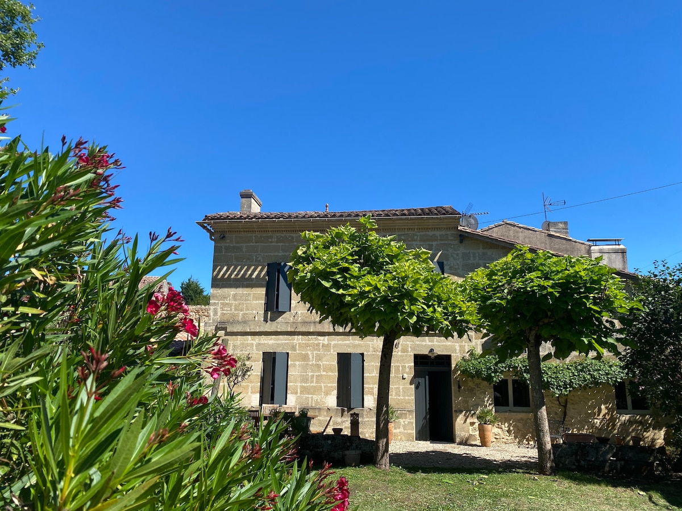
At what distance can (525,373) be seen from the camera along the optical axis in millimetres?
13859

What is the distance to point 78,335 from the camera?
6.13ft

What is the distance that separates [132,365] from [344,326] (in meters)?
8.40

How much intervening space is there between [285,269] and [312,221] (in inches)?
74.5

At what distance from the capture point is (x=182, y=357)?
2.15 meters

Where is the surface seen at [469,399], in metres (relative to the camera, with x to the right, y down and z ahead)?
(4.04, 4.52, 14.32)

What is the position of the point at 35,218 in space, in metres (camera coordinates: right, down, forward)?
(-0.88, -0.11, 1.32)

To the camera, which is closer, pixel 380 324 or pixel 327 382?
pixel 380 324

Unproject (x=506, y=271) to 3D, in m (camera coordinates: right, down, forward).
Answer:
(3.49, 0.34, 9.64)

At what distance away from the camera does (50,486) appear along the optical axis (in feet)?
3.28

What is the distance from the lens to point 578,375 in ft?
44.5

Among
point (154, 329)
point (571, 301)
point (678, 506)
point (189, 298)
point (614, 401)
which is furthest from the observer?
point (189, 298)

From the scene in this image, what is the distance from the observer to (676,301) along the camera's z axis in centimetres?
981

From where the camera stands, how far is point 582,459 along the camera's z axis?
9.39 meters

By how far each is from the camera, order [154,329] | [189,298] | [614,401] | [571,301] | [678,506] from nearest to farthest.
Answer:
1. [154,329]
2. [678,506]
3. [571,301]
4. [614,401]
5. [189,298]

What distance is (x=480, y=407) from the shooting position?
1419 centimetres

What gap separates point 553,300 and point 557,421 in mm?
6935

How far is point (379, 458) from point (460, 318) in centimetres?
325

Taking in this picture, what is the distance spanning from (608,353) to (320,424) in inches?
370

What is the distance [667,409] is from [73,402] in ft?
39.2

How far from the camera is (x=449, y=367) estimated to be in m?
14.9

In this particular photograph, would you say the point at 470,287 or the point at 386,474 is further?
the point at 470,287

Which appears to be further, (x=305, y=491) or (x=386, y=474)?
(x=386, y=474)
